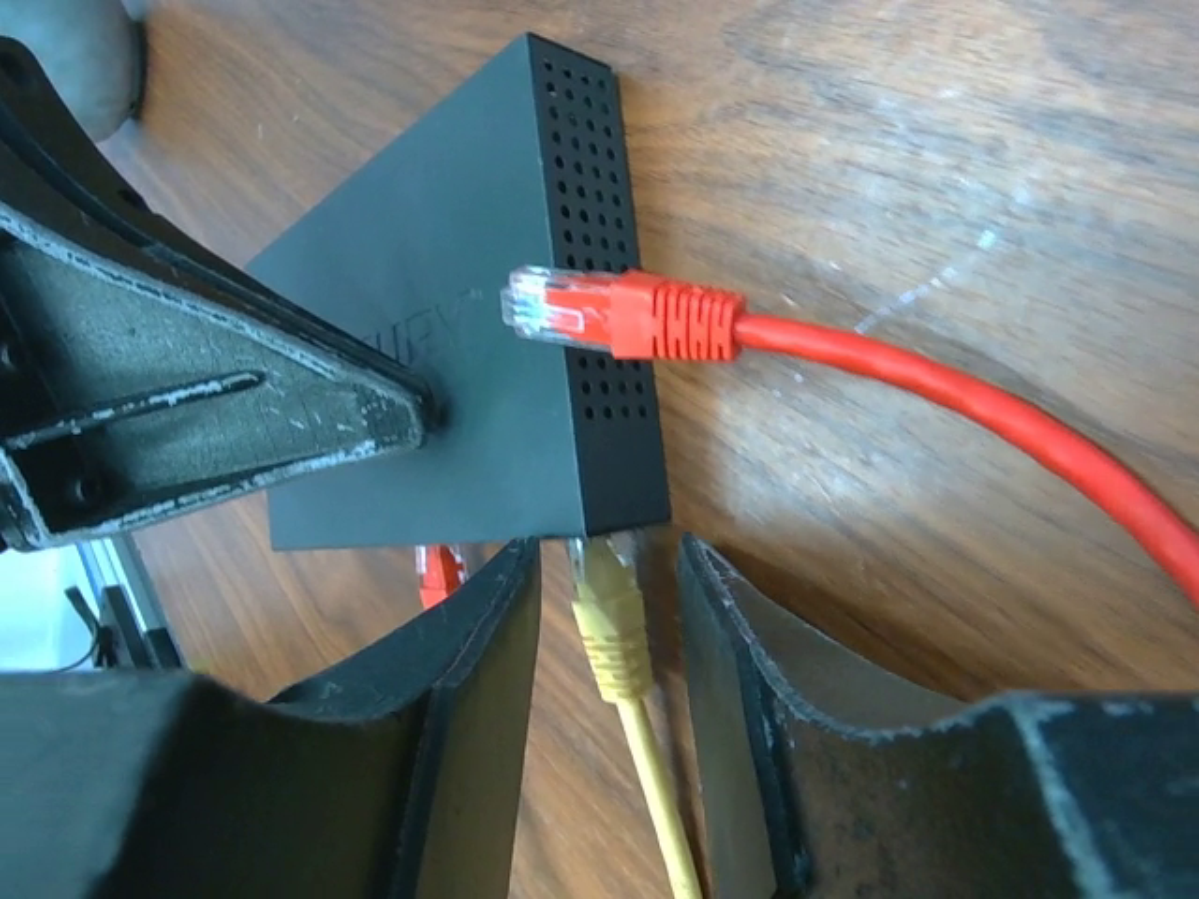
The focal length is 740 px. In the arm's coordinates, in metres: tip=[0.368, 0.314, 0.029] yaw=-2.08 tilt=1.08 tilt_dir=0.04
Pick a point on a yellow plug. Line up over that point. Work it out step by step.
Yellow plug: pixel (609, 628)
Where the gripper would land: (607, 549)
Offset right in the image ~ 0.000 m
Offset up in the image ~ -0.016 m
Image right, in the arm's axes = (cos(yaw), sin(yaw)) = (cos(-2.08), sin(-2.08)) = (-0.487, -0.873)
Image up, in the arm's axes = (-sin(yaw), cos(yaw)) = (0.873, -0.487)
Move = offset right * image right + offset up * image up = 0.000 * (-0.487, -0.873) + (-0.016) * (0.873, -0.487) = (-0.014, 0.008) m
Goal = tip + move = (0.368, 0.314) + (-0.014, 0.008) = (0.354, 0.322) m
Distance to move = sqrt((-0.014)**2 + 0.008**2) = 0.016 m
Lined up before the move (within 0.02 m)? 0.016 < 0.02, so yes
